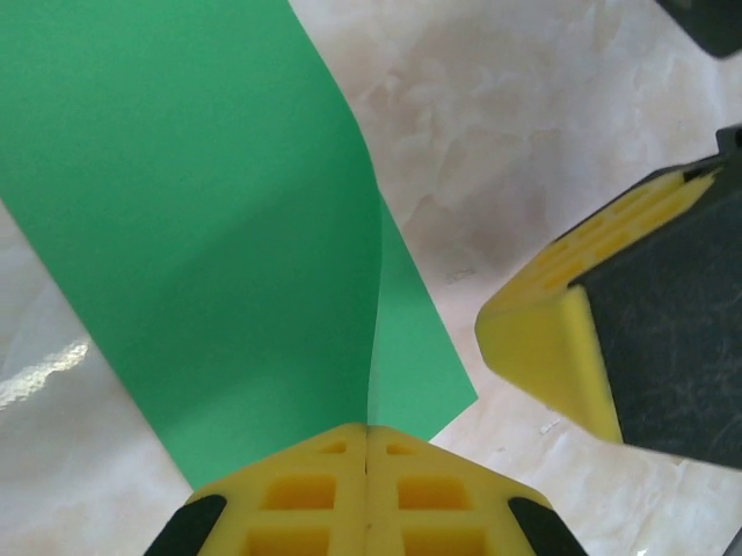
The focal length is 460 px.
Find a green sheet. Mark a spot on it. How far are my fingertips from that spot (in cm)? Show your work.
Where the fingertips would meet: at (367, 448), depth ≈ 9.4 cm
Green sheet: at (189, 184), depth ≈ 12.8 cm
Forward = object depth − fingertip depth = 12.8 − 9.4 = 3.4 cm
Right of the fingertips ≈ -5.0 cm
Down from the fingertips ≈ -6.2 cm
Straight-line distance = √(forward² + right² + down²) = √(3.4² + (-5.0)² + (-6.2)²) = 8.7 cm
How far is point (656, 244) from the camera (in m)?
0.07
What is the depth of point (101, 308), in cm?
11.9
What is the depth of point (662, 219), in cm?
7.6
